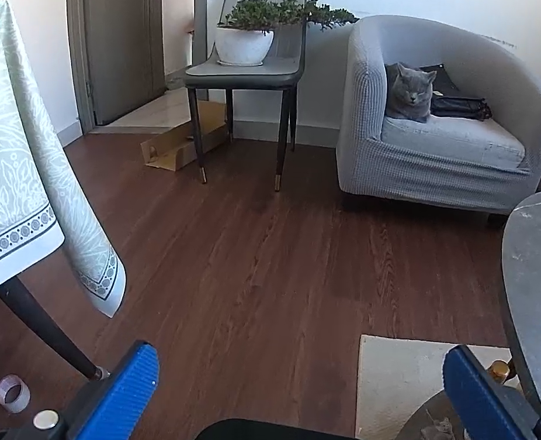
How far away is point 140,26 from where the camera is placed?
215.2 centimetres

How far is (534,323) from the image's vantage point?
16.9 cm

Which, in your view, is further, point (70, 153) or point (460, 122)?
point (70, 153)

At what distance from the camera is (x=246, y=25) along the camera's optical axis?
3.560ft

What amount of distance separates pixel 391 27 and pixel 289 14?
39.7cm

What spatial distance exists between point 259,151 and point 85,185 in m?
0.803

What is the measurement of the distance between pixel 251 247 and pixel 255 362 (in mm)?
401

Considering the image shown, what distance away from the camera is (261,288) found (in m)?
0.926

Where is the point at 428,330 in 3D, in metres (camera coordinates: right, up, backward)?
(0.388, -0.270, -0.793)

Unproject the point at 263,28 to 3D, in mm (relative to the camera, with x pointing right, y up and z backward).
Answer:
(-35, 654, -1106)

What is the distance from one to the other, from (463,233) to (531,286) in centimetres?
106.0

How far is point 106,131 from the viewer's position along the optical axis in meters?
1.995

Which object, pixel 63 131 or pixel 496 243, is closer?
pixel 496 243

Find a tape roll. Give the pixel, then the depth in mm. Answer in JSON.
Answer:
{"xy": [12, 392], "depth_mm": 589}

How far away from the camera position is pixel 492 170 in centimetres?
94.9

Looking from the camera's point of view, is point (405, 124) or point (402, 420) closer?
point (402, 420)

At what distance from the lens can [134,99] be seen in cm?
232.8

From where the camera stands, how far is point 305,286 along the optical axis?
92.9 cm
